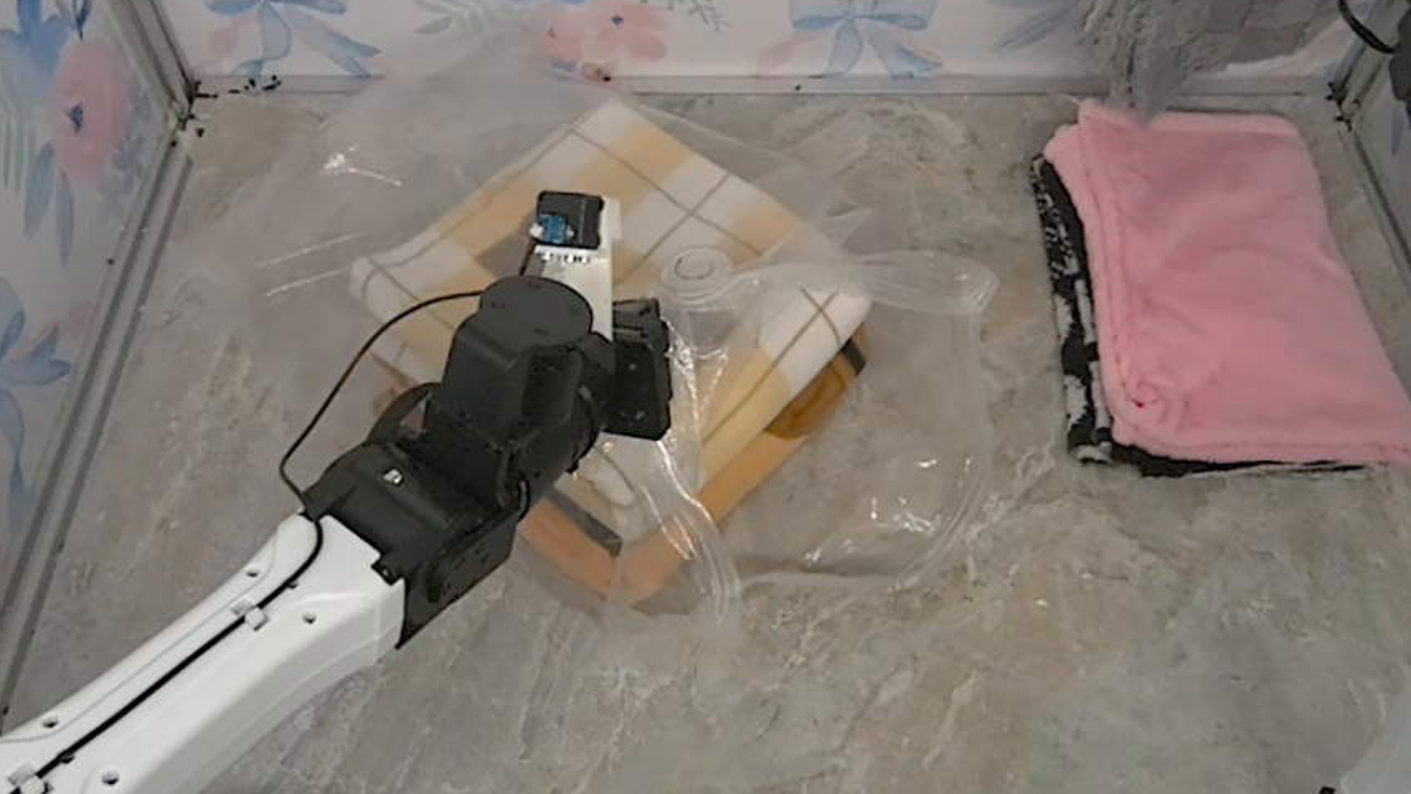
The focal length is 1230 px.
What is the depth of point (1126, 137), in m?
1.100
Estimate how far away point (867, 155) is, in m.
1.185
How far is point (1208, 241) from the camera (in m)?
1.034
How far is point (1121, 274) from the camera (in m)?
0.996
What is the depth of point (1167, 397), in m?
0.937
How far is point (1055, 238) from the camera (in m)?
1.093
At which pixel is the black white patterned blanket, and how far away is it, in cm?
(1061, 226), 108.5 cm
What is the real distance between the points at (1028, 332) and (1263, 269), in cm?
19.6
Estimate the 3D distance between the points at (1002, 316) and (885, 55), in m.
0.322
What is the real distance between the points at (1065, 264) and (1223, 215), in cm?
13.7
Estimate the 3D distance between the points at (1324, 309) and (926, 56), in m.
0.444
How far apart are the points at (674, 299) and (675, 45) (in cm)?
50.6
